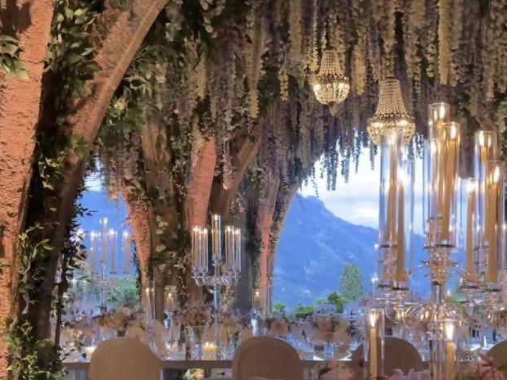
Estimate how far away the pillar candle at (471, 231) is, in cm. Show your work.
Opposite edges: (471, 180), (470, 282)
Real span ~ 35.5 cm
Span in pixels = sqrt((471 - 470)**2 + (282 - 180)**2) = 102 px
Focal length ~ 760 px
Distance from the camera = focal length * real span / span in pixels = 760 * 35.5 / 102 = 264.5 cm
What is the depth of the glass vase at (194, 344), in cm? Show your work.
Opposite edges: (195, 325), (194, 359)
Real span ~ 26.2 cm
Span in pixels = sqrt((195 - 194)**2 + (359 - 325)**2) = 34 px
Distance from the camera = focal length * real span / span in pixels = 760 * 26.2 / 34 = 585.6 cm
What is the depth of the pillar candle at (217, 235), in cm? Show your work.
Opposite edges: (216, 214), (216, 261)
Real span ~ 39.1 cm
Span in pixels = 261 - 214 = 47 px
Distance from the camera = focal length * real span / span in pixels = 760 * 39.1 / 47 = 632.3 cm
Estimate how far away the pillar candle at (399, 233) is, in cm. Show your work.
Opposite edges: (401, 183), (398, 285)
Real span ~ 36.3 cm
Span in pixels = sqrt((401 - 398)**2 + (285 - 183)**2) = 102 px
Distance from the camera = focal length * real span / span in pixels = 760 * 36.3 / 102 = 270.5 cm
